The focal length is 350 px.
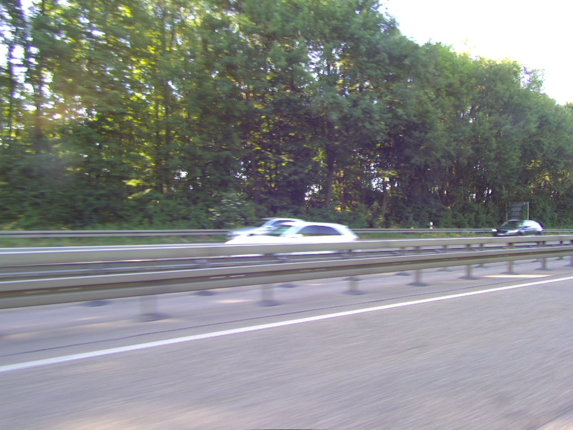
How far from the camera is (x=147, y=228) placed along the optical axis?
68.7ft

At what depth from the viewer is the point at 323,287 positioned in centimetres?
777

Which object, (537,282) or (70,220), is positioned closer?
(537,282)

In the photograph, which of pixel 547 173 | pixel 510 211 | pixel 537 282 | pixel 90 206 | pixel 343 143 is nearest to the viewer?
pixel 537 282

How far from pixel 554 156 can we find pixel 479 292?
45180mm

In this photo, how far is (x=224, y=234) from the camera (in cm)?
2102

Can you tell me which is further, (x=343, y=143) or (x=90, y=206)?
(x=343, y=143)

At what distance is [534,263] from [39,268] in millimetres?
14178

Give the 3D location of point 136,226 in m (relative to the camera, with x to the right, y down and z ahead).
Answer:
(-8.92, 0.66, 21.13)

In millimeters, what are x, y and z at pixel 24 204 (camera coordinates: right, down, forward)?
(-13886, -557, 18822)

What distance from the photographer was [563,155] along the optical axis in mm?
43282

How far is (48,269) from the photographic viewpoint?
6.24 m

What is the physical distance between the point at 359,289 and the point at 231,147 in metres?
18.7

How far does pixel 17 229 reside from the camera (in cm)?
1887

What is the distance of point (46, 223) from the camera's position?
1921cm

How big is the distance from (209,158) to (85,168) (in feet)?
23.5

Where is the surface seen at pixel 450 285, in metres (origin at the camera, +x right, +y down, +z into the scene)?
(3.60, 1.49, 7.71)

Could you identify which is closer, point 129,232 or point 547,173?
point 129,232

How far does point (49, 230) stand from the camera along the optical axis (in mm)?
17106

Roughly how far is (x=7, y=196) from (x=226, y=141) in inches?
482

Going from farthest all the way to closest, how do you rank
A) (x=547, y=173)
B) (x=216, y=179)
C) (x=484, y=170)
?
(x=547, y=173), (x=484, y=170), (x=216, y=179)

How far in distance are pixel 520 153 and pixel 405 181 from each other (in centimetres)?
1402

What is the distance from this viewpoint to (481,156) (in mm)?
34582
